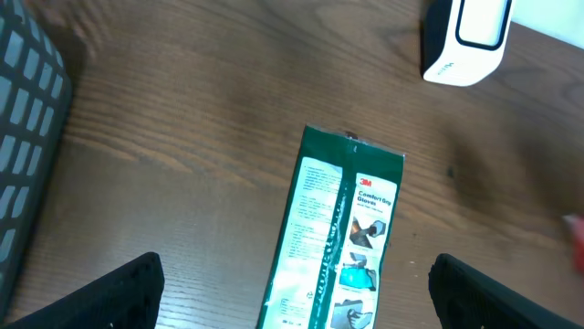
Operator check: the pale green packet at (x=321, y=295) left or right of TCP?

Right

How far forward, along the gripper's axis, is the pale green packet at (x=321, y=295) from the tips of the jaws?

167 mm

